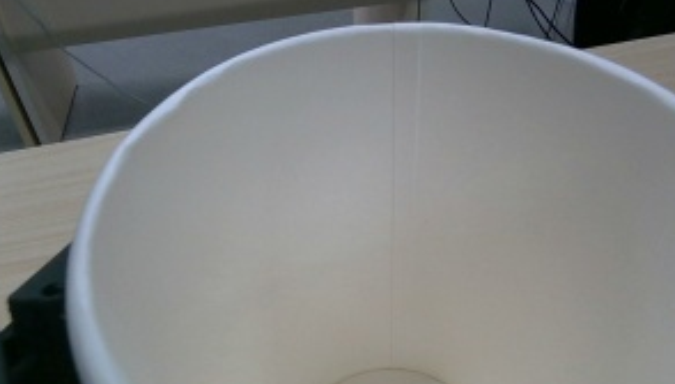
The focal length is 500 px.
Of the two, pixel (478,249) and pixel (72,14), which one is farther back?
pixel (72,14)
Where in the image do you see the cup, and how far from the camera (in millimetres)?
(430,249), 149 mm
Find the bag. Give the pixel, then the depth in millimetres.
not found
